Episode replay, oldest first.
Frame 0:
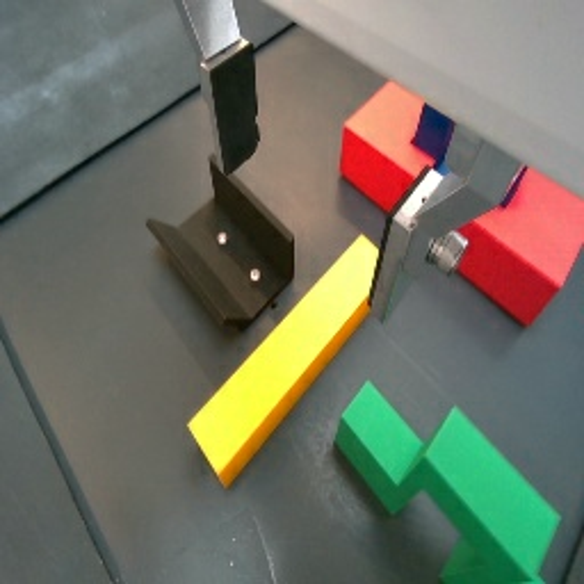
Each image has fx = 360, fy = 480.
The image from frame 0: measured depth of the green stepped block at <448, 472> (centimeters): 18
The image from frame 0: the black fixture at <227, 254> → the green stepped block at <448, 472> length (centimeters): 25
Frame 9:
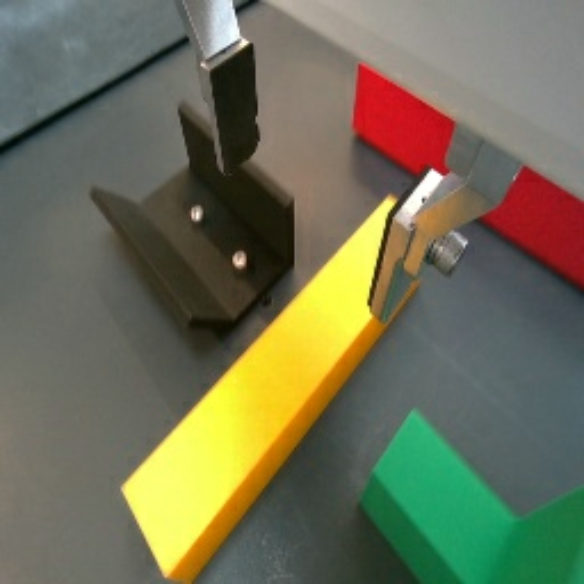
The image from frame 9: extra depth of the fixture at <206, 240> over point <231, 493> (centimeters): 11
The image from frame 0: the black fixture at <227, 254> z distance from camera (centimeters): 36
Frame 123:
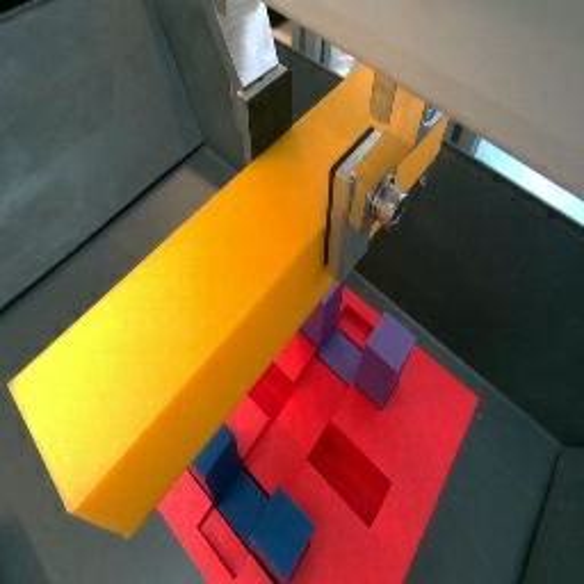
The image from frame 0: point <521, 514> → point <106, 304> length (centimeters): 35
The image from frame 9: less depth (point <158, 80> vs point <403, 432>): point <403, 432>
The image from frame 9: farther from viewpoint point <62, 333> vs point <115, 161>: point <115, 161>
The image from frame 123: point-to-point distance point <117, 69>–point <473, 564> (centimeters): 59
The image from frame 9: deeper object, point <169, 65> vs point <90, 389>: point <169, 65>
